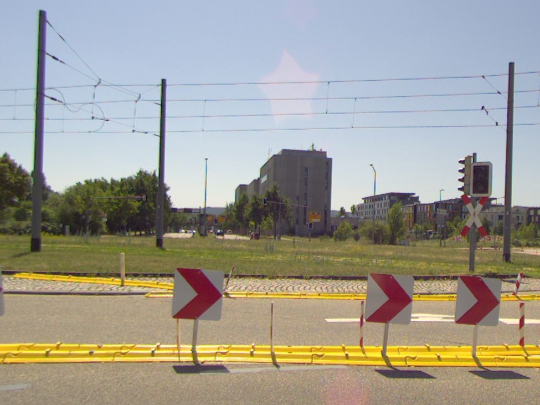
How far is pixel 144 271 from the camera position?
11203mm

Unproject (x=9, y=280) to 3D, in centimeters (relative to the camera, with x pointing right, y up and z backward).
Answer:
(-254, -75, -572)

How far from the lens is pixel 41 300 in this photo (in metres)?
5.71

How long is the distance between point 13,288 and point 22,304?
193mm

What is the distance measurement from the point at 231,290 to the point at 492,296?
9.31 feet

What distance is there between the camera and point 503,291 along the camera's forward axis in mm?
5698

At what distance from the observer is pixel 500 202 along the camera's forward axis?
15474 millimetres

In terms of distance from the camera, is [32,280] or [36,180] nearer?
[32,280]

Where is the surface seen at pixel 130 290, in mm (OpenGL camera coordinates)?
(-2407, -1490, -9895)

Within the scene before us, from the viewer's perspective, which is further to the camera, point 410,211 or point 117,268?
point 410,211

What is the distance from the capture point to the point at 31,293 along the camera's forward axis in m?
5.73

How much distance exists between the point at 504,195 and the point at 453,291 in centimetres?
617

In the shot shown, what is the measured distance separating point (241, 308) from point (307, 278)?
574cm

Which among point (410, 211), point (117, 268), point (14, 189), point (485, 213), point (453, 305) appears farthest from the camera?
point (410, 211)

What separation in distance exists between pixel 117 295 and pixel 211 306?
395cm

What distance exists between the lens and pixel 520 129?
76.3ft

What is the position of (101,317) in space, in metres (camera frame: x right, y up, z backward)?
(-2.14, -1.43, -7.30)

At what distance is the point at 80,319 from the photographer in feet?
23.0

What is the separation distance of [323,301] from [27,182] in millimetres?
64370

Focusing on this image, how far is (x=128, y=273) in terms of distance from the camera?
11192 millimetres

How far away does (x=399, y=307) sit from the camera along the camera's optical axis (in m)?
5.74

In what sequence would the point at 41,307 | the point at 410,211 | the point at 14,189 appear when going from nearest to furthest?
the point at 41,307 < the point at 14,189 < the point at 410,211

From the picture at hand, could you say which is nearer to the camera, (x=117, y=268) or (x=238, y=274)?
(x=238, y=274)
